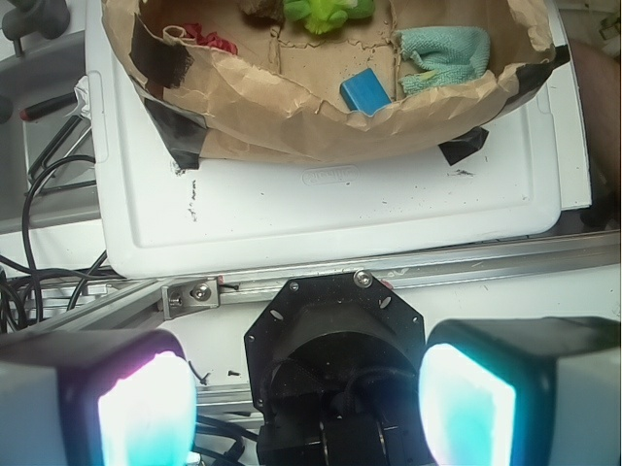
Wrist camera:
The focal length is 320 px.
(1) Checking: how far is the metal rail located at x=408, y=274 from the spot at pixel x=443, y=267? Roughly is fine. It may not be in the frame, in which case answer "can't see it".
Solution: I'd say 3 cm.
